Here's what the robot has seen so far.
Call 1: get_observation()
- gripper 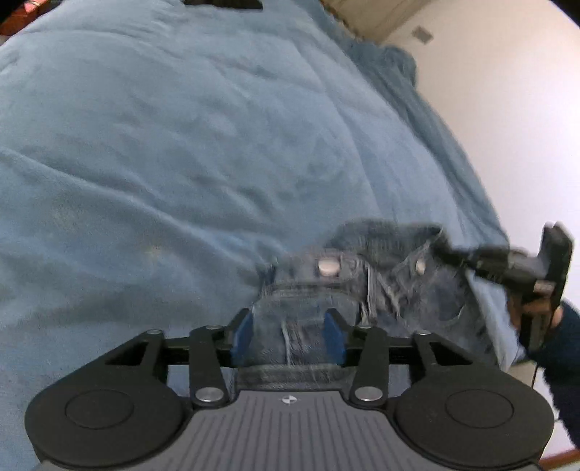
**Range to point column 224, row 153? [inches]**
10.2

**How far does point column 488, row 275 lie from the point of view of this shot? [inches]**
10.2

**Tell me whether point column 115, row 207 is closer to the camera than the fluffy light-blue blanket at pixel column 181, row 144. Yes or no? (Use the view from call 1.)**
Yes

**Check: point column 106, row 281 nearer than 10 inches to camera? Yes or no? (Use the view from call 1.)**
Yes

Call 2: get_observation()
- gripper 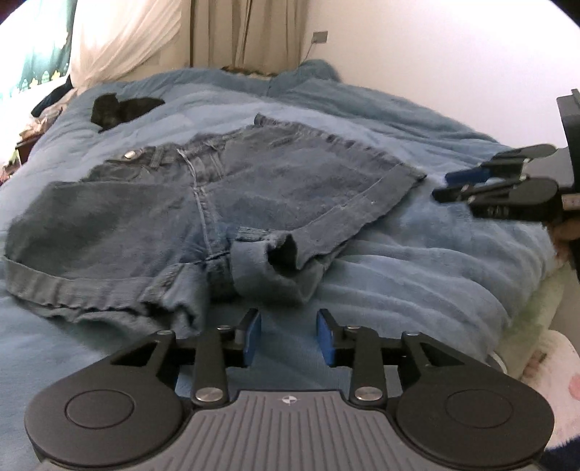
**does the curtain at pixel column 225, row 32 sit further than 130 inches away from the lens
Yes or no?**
No

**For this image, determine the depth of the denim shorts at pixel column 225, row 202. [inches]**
10.3

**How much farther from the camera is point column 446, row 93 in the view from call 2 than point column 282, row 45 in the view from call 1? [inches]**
12.2

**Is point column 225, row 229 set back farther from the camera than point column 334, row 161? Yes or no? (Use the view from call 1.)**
No

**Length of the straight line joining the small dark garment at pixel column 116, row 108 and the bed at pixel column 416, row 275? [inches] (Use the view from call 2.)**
48.0

